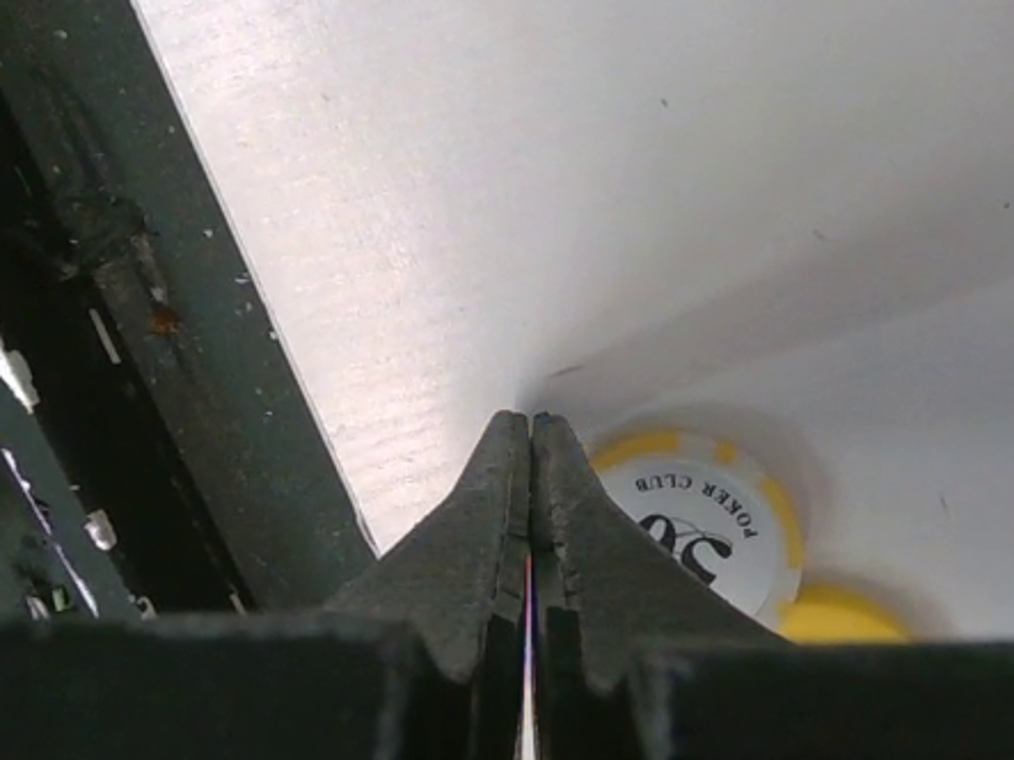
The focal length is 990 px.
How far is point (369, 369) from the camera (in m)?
0.153
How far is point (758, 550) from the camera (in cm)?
15.3
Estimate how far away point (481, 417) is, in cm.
15.5
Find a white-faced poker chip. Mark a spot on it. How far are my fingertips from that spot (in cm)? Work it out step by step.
Where the fingertips would meet: at (531, 430), depth ≈ 14.9 cm
White-faced poker chip: at (692, 488), depth ≈ 15.2 cm
Ahead = object depth − fingertip depth = 15.2 − 14.9 = 0.3 cm
Right of the fingertips ≈ 2.5 cm
Down from the fingertips ≈ 0.9 cm
Total distance = √(ahead² + right² + down²) = √(0.3² + 2.5² + 0.9²) = 2.7 cm
